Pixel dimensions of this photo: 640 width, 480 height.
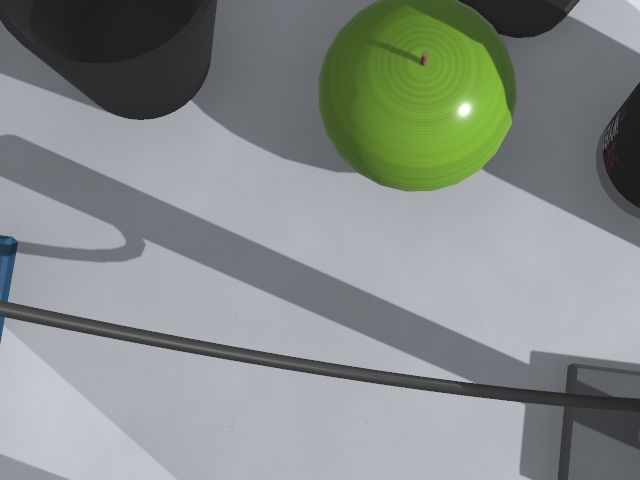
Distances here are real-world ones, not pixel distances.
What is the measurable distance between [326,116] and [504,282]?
110mm

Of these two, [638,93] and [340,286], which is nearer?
[638,93]

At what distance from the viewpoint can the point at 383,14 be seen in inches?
20.28

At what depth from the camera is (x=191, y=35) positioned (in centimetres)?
47.9

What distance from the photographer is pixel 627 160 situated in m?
0.524

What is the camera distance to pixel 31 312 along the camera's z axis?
14.74 inches

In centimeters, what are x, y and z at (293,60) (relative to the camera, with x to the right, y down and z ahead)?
(-1.2, -8.1, 58.3)

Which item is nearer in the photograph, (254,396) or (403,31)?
(403,31)

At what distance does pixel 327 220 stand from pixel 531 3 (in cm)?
13.4

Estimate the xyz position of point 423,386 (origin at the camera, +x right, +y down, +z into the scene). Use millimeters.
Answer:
(35, 49, 431)

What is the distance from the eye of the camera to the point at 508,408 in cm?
55.2

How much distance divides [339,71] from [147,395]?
16.2 centimetres

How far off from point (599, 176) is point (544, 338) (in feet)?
0.252

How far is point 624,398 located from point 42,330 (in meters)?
0.263

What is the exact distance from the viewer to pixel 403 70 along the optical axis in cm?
50.2

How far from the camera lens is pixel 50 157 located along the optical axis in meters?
0.575

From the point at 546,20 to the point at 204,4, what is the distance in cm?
17.6

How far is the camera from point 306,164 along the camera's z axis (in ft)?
1.882

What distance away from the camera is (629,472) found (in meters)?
0.532

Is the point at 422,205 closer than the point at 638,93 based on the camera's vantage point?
No

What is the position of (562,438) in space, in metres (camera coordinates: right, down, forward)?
(0.103, 0.084, 0.545)
